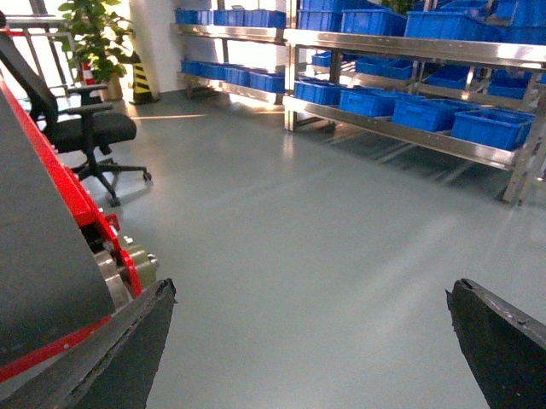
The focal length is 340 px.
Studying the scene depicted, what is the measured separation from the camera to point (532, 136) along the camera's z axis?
77.96 inches

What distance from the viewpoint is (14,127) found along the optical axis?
944 mm

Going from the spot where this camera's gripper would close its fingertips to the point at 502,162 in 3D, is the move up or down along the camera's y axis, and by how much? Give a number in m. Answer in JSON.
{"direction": "up", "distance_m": 0.314}

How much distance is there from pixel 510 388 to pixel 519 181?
250.4 cm

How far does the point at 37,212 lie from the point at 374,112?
2.375m

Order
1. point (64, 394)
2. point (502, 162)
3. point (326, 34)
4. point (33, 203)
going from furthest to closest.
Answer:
point (326, 34) → point (502, 162) → point (33, 203) → point (64, 394)

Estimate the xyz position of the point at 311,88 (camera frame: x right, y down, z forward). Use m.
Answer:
(0.272, -1.037, 2.874)

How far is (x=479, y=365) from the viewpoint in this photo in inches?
3.50

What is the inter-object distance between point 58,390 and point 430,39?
246.5cm

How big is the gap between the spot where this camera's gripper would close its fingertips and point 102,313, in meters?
0.442

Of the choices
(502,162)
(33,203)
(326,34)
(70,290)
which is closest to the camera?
(70,290)

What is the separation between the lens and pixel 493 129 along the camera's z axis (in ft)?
6.639

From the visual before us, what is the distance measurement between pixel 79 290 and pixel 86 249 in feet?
0.233

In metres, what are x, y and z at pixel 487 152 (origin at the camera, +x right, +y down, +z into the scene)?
(1.252, -0.359, 2.056)

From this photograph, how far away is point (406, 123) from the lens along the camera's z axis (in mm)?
2395

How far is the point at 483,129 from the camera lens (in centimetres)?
205.9

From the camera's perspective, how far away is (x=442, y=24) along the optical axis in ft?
6.734

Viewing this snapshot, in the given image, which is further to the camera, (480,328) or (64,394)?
(480,328)

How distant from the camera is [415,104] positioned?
2.367 meters

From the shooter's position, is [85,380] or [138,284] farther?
[138,284]

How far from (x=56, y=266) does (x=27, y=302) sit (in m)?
0.058

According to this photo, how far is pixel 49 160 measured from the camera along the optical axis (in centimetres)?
75.5

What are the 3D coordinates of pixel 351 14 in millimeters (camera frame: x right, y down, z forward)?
(509, -1389, 2397)

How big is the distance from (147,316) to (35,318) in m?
0.421

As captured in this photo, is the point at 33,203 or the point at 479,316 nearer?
the point at 479,316

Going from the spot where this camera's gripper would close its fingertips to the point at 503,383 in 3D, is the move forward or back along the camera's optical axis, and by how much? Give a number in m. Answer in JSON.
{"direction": "back", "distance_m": 0.020}

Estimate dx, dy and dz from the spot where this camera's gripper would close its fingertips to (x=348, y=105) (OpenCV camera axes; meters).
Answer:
(0.527, -0.849, 2.556)
